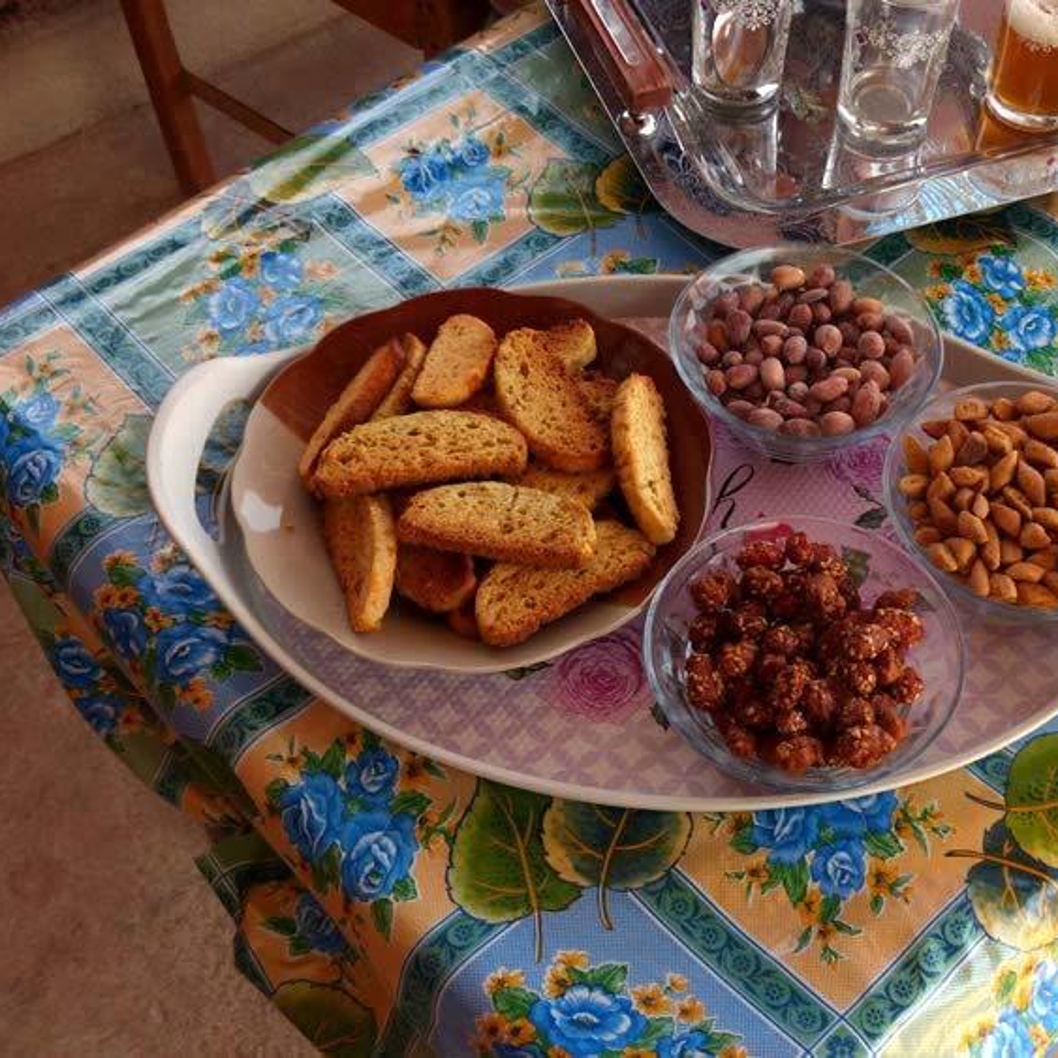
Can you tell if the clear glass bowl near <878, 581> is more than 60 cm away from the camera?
yes

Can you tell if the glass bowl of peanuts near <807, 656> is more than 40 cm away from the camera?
yes

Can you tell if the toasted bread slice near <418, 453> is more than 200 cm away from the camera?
no

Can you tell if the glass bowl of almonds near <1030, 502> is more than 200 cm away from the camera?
no

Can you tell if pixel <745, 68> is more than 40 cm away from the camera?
yes

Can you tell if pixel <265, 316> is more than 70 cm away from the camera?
yes

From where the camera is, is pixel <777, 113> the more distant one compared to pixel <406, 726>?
yes

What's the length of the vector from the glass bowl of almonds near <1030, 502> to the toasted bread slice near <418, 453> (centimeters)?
28.1 cm

